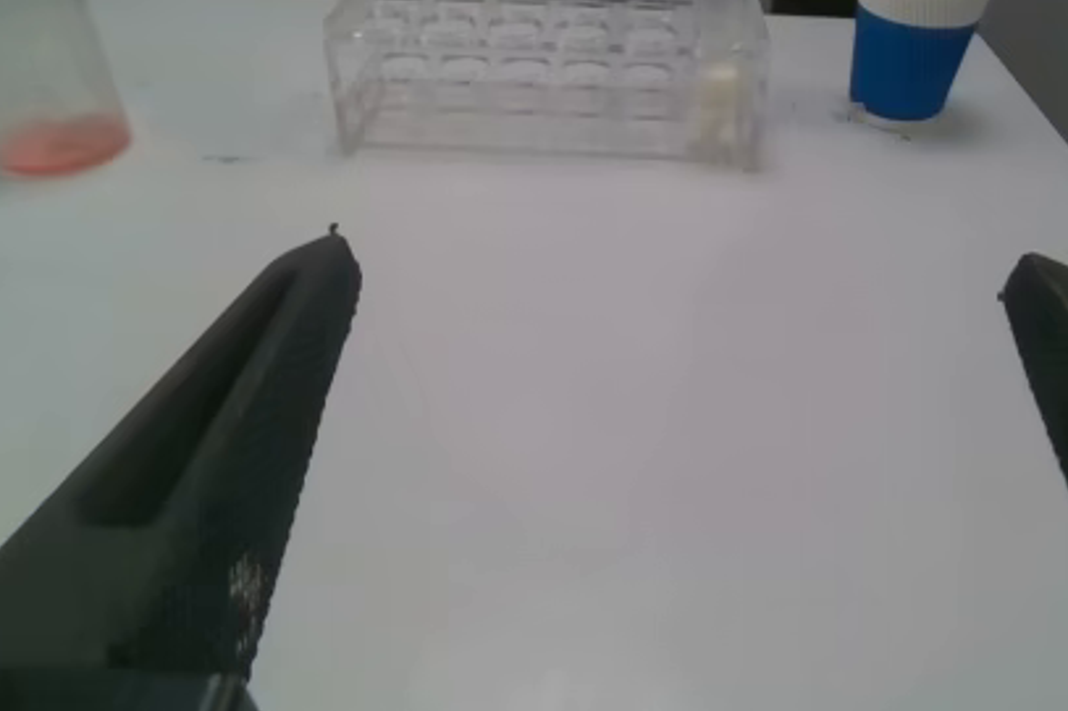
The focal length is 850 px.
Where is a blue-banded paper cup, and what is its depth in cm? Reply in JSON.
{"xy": [917, 14], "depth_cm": 47.4}
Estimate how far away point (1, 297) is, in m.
0.380
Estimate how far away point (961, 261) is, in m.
0.422
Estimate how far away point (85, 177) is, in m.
0.459
